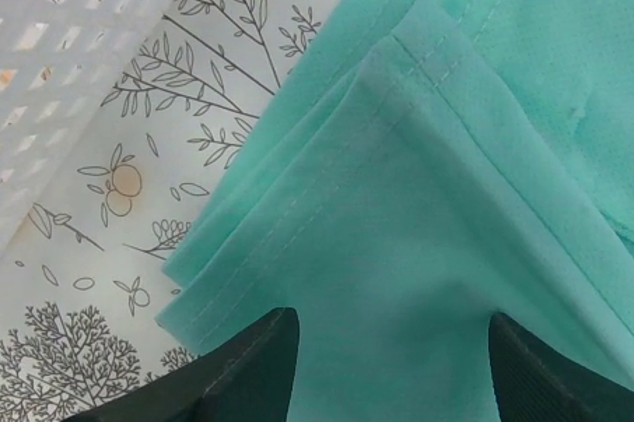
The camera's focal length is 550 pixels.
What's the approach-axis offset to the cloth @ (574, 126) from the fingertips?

4 cm

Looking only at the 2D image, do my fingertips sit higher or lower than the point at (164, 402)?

higher

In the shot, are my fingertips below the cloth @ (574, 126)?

yes

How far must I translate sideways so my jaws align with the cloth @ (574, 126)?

right by 5 cm

